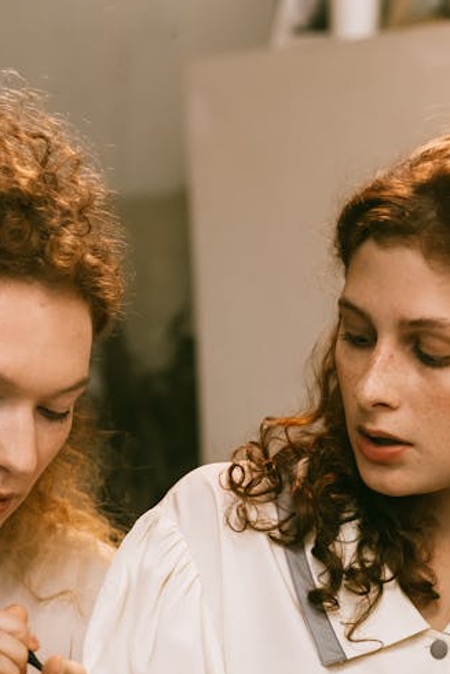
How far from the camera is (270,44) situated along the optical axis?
3081 millimetres

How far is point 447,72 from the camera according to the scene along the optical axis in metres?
2.34

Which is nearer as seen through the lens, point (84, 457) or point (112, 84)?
point (84, 457)

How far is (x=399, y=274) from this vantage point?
1401mm

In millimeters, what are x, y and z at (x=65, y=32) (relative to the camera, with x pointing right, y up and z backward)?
(-345, 658, -3578)

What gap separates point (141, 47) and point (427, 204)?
2.12 m

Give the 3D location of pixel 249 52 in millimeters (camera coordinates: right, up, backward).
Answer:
(41, 462, -2689)

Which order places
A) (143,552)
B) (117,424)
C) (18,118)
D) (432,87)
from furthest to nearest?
1. (117,424)
2. (432,87)
3. (18,118)
4. (143,552)

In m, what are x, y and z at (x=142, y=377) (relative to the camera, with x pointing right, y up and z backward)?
(-0.17, -0.09, -3.42)

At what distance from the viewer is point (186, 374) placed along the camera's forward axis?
3353 mm

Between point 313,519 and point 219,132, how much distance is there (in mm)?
1361

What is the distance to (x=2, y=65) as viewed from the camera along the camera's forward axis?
376 cm

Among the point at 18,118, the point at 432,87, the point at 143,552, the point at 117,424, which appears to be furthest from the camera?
the point at 117,424

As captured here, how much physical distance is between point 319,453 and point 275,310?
1.14m

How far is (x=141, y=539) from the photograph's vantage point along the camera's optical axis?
146cm

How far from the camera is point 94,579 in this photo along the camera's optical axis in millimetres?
1707

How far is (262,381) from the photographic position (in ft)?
8.81

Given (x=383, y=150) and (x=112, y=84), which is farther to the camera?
(x=112, y=84)

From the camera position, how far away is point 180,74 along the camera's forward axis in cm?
338

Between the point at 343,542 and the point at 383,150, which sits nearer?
the point at 343,542

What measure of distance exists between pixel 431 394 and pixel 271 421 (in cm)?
22

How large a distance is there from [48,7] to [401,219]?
2.35 metres

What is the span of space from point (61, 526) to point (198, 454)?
1.64m
